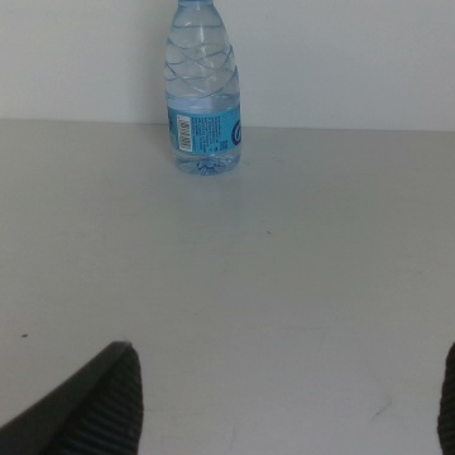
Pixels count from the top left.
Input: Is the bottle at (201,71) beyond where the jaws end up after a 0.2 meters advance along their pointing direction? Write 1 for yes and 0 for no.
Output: 1
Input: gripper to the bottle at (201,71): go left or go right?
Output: It's left for the bottle at (201,71).
